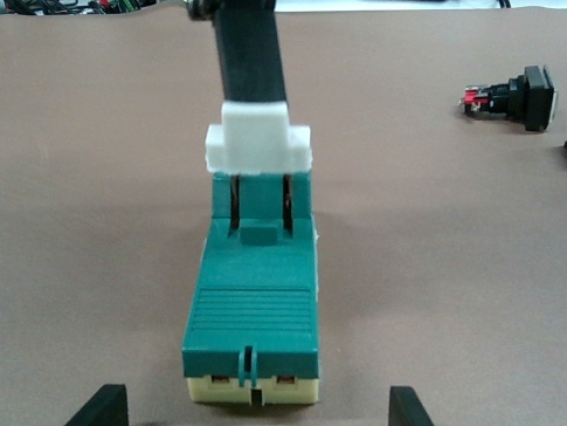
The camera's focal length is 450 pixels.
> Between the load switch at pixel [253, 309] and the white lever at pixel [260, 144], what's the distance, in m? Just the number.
0.06
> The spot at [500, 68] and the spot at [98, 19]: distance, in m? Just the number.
0.53
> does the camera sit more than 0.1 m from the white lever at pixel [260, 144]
Yes
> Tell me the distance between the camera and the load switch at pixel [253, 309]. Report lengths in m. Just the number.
0.15
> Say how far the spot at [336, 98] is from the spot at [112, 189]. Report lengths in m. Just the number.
0.21
